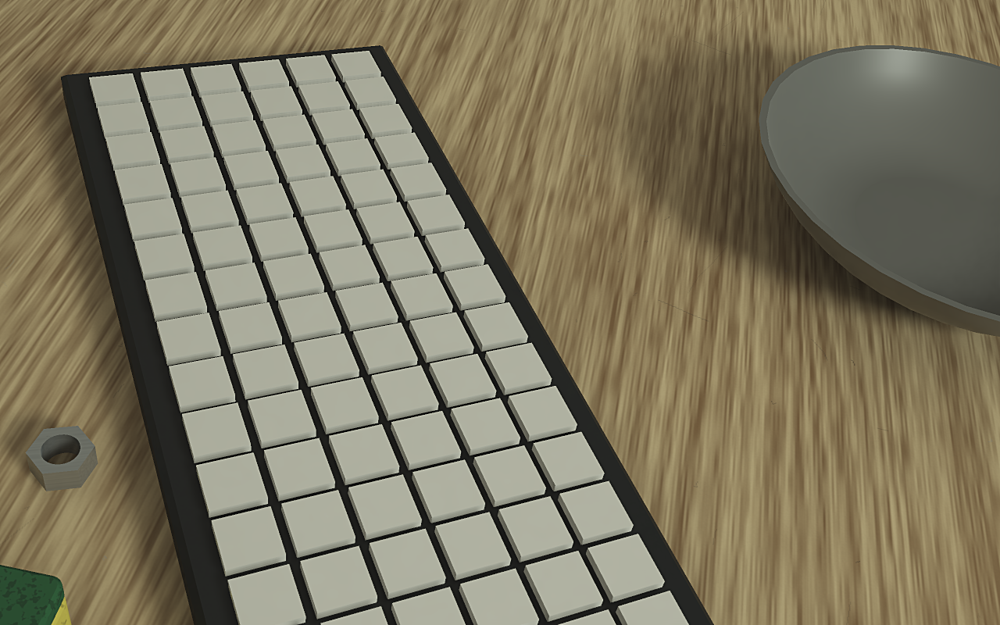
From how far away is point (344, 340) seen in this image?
1.173 ft

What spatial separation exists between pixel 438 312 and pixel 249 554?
10.9 centimetres

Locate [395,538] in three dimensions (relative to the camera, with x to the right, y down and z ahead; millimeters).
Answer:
(-28, 61, 309)

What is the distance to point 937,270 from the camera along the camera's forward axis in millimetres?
447

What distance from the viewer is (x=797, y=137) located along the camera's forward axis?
472mm

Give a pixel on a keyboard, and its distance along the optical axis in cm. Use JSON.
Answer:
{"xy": [348, 362], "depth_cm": 35.1}

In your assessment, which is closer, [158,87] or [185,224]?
[185,224]

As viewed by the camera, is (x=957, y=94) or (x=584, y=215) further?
(x=957, y=94)

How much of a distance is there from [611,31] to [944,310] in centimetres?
23.0

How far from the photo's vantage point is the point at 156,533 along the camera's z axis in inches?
12.55

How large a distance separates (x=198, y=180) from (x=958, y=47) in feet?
1.304

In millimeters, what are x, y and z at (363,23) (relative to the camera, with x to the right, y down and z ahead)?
(-62, -131, 519)

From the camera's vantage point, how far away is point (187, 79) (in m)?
0.447

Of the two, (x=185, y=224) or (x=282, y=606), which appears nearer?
(x=282, y=606)

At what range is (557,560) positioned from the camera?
312mm

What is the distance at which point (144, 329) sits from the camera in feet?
1.157

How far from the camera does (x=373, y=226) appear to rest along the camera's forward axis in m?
0.397

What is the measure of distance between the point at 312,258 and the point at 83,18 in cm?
19.3
